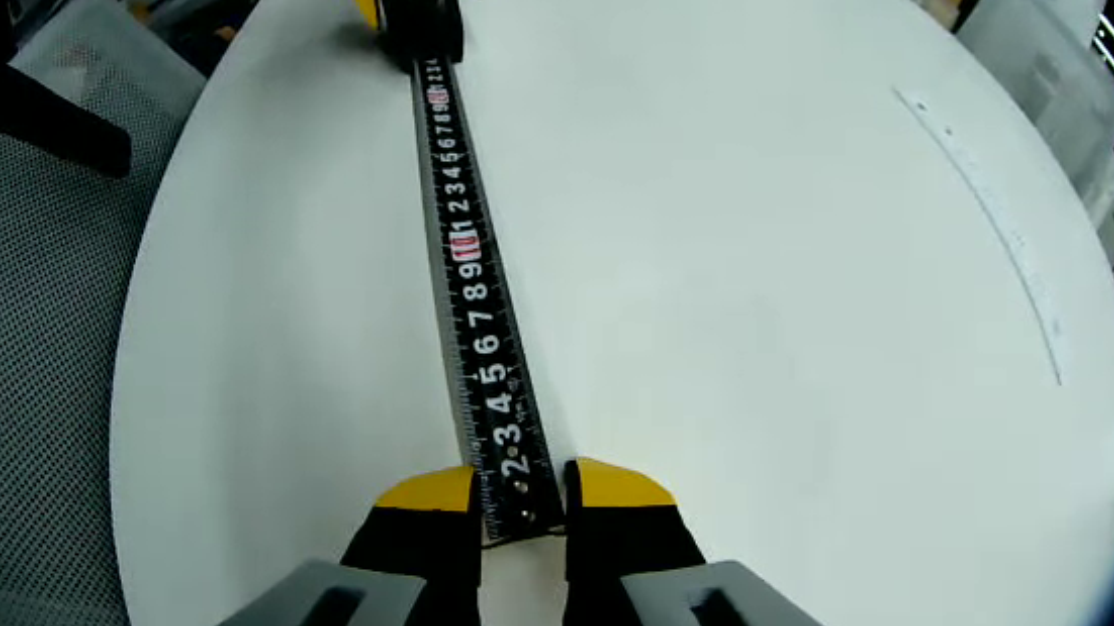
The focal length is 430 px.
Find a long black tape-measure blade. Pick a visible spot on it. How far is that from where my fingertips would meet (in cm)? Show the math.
Where the fingertips would meet: pixel (539, 450), depth ≈ 12.5 cm
Long black tape-measure blade: pixel (488, 370), depth ≈ 13.3 cm
Ahead = object depth − fingertip depth = 13.3 − 12.5 = 0.8 cm
Right of the fingertips ≈ -1.6 cm
Down from the fingertips ≈ -2.5 cm
Distance = √(ahead² + right² + down²) = √(0.8² + (-1.6)² + (-2.5)²) = 3.1 cm
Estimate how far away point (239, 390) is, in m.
0.138
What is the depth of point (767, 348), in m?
0.146
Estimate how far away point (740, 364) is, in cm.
14.3
